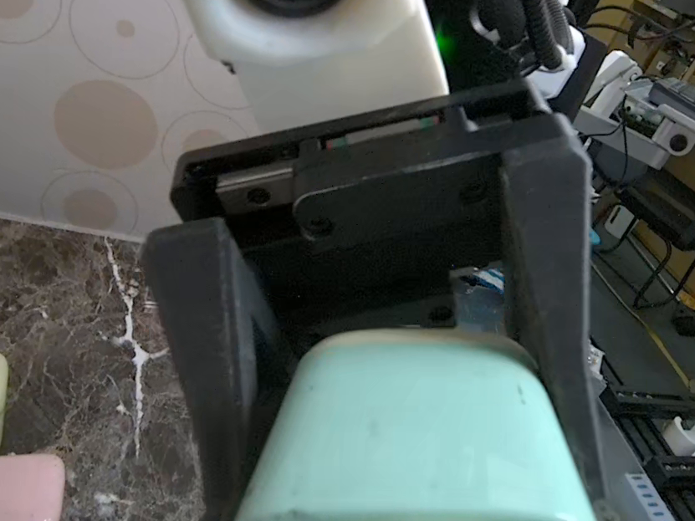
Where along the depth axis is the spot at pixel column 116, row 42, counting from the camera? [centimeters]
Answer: 61.7 cm
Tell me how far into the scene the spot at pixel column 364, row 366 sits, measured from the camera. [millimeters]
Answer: 105 mm
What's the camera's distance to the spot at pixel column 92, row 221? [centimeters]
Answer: 74.0 cm
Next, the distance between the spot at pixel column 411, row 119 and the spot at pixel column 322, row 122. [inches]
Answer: 0.9 in
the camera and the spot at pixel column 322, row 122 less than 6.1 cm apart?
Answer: Nope
